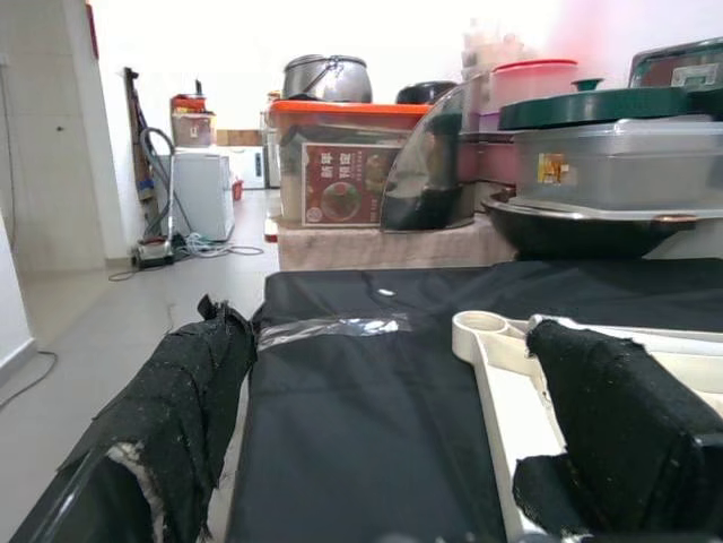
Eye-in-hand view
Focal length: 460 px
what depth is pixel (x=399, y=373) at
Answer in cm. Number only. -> 38.7
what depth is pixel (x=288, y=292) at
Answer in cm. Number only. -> 57.8
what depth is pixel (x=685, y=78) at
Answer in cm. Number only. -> 77.9
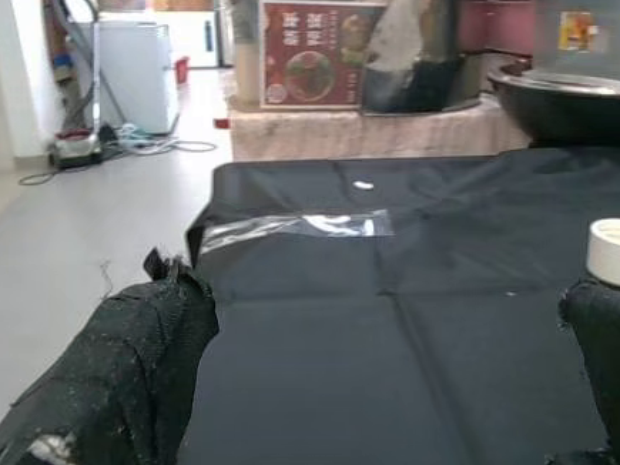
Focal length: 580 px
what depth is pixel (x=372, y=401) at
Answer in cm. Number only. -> 28.2
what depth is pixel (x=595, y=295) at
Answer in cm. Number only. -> 9.5
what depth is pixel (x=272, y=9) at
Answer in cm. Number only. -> 90.3
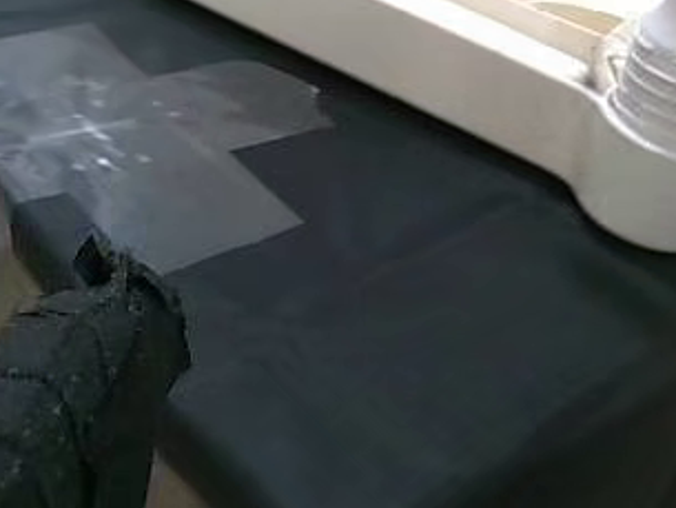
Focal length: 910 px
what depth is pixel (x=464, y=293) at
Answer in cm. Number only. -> 25.1
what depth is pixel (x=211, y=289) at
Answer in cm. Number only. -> 23.9
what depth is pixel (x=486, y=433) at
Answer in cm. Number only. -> 21.3
